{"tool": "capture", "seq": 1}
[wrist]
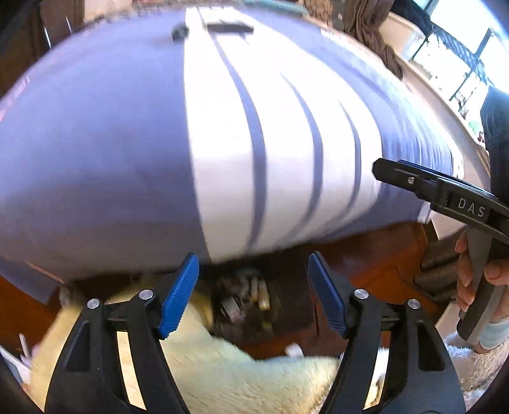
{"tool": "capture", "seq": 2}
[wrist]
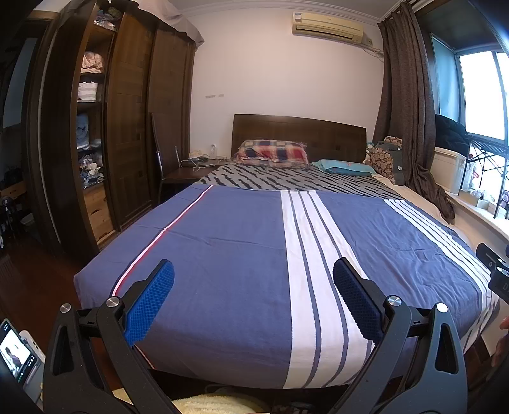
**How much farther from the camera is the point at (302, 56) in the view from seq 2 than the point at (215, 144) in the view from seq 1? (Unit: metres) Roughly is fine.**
1.54

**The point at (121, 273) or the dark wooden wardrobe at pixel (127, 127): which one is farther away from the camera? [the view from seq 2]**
dark wooden wardrobe at pixel (127, 127)

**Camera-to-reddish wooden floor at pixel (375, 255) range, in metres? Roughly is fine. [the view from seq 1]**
0.69

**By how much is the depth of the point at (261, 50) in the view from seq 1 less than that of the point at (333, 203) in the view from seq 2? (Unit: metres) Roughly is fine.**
0.66

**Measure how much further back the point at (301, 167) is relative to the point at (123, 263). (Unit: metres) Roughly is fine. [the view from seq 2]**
1.24

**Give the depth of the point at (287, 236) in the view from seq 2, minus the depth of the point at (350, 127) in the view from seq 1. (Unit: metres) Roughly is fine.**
0.44

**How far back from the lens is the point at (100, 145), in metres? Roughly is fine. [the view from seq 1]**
0.11

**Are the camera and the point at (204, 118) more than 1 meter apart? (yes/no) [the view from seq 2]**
Yes

